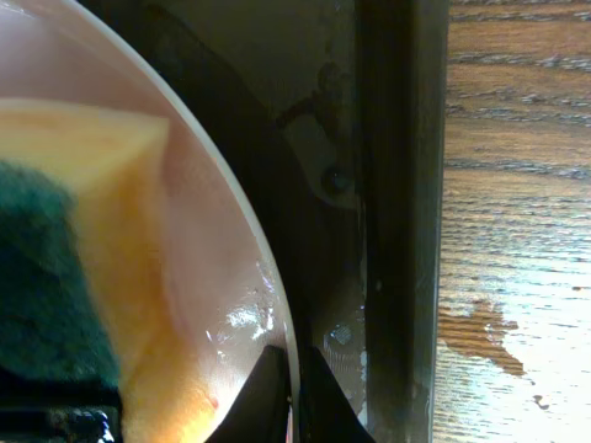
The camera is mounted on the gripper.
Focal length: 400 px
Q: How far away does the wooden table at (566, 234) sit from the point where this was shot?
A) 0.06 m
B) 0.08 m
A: B) 0.08 m
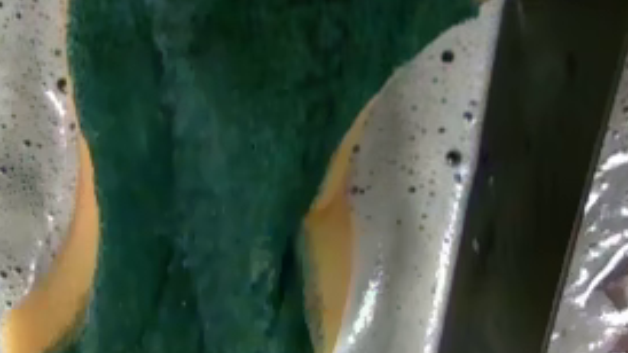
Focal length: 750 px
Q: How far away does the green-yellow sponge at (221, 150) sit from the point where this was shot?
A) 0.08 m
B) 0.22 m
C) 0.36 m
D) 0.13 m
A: D) 0.13 m
